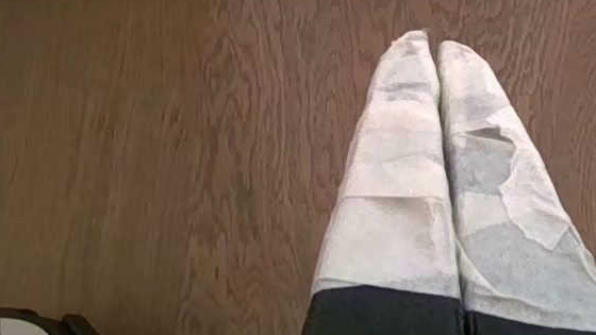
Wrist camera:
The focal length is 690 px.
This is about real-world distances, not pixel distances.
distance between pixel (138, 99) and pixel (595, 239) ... 20.5 in
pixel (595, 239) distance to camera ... 27.9 in
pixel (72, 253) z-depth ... 29.4 in
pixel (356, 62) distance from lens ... 30.5 in
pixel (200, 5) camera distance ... 31.7 in
